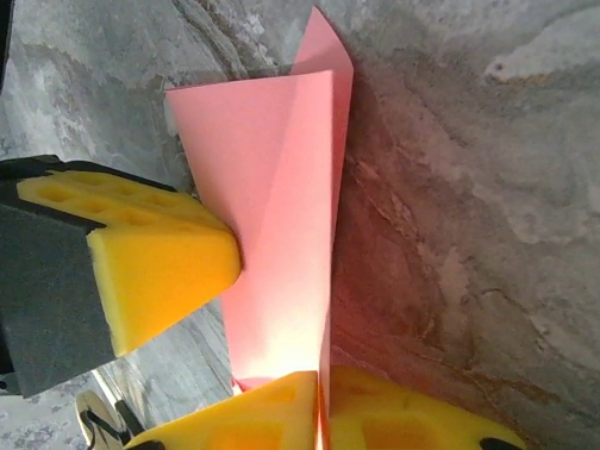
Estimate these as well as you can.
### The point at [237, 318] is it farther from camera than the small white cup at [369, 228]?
not in this picture

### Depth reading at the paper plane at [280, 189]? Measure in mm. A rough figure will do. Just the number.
106

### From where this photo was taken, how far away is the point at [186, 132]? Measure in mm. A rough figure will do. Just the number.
138

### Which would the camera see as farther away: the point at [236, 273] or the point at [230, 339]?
point at [230, 339]

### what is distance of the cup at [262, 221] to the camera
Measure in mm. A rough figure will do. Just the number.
no cup visible

